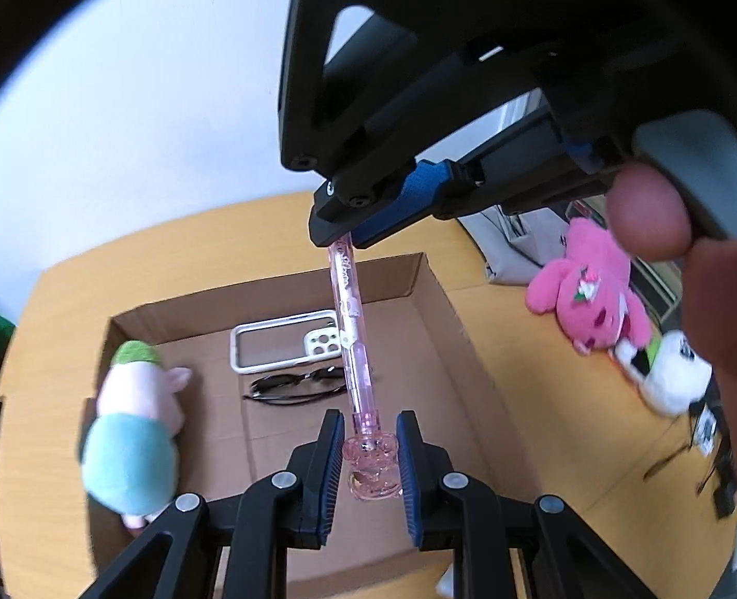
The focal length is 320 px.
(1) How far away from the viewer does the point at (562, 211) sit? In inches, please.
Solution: 27.5 in
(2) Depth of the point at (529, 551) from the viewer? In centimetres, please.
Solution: 5.1 cm
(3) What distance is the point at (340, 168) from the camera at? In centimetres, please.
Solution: 7.8 cm
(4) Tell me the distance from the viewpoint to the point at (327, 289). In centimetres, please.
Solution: 43.1 cm
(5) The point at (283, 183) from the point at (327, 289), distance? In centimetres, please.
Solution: 39.3 cm
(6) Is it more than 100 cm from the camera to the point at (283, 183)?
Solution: No
